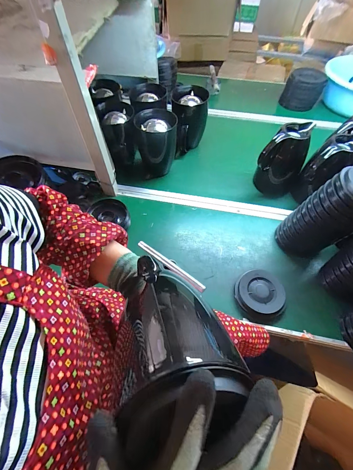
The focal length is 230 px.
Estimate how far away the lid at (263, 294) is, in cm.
56.0
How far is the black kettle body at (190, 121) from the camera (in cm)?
81.4
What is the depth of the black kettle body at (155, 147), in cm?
75.0
